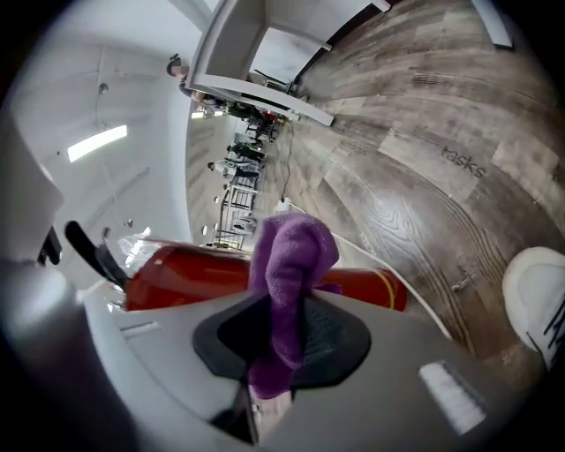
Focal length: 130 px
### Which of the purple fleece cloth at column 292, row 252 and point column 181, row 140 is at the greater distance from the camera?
point column 181, row 140

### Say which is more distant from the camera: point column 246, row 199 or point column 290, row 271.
point column 246, row 199

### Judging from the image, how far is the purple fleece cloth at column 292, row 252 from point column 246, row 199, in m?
4.80

